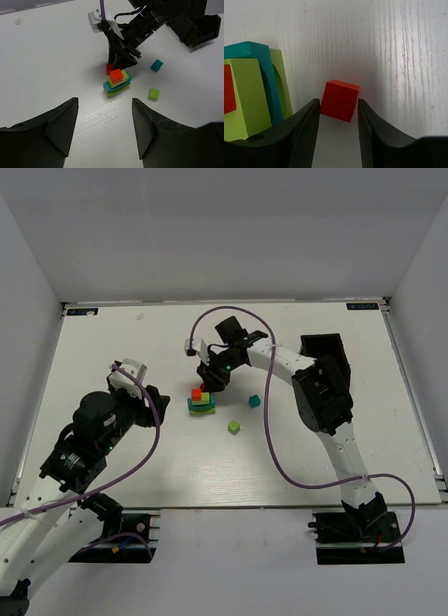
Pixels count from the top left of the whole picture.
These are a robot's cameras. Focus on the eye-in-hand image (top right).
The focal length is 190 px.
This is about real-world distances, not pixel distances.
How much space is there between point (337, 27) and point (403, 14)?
0.180 feet

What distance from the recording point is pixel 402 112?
15.5 cm

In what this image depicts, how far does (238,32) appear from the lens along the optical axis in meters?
0.180

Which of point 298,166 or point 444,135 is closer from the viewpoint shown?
point 298,166

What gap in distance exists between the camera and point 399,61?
0.500 feet

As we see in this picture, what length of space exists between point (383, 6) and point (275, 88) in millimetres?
108

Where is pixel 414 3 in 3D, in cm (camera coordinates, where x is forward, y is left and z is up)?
(14.7, -6.3, 6.5)

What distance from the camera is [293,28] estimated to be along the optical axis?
0.169m

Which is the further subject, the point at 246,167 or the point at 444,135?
the point at 444,135

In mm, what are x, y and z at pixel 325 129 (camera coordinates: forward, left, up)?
(170, 10, -41)

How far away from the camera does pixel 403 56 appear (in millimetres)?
152

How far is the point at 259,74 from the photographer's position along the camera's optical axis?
125 mm

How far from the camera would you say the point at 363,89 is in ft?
0.527

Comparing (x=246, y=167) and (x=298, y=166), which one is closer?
(x=246, y=167)

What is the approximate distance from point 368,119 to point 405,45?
0.266 feet

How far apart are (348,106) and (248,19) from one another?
0.400ft

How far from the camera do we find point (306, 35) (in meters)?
0.167

